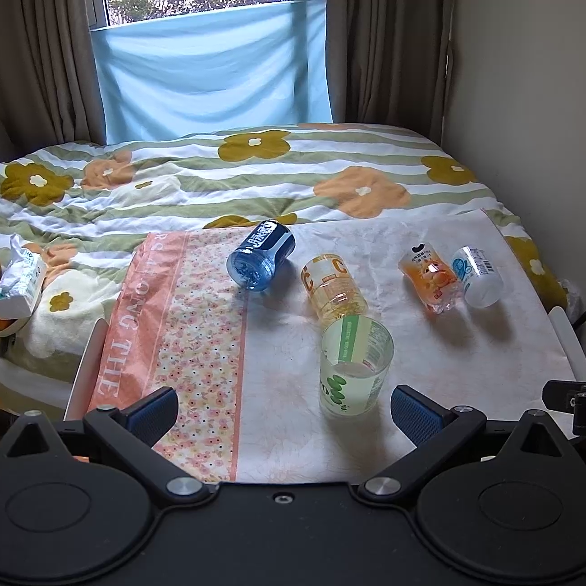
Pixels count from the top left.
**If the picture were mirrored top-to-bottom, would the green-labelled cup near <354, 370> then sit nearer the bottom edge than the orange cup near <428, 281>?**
no

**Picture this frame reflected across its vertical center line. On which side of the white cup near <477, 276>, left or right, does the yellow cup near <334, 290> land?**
right

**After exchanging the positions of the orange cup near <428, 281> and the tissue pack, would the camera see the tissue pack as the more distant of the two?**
no

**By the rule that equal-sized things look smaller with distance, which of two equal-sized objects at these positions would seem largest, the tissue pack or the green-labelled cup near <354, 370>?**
the green-labelled cup

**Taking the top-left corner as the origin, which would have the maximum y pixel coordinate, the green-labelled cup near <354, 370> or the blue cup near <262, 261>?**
the green-labelled cup

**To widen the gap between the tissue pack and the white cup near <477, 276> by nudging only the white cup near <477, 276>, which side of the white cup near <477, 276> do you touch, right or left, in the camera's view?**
left

